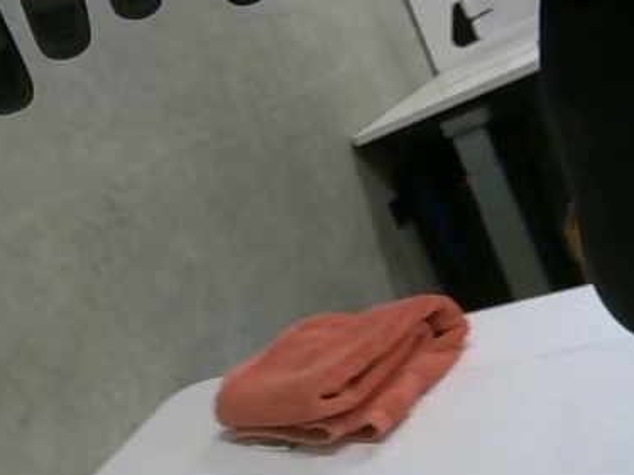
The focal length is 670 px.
Along the camera's viewing axis, the surface at (306, 377) is 23 in out.
The camera's distance to the surface at (394, 296) comes out to 68 in.
Between the surface at (528, 235) and the surface at (276, 465), the one lying at greater depth is the surface at (528, 235).
From where the picture was taken, the surface at (131, 88) is about 41 in away.
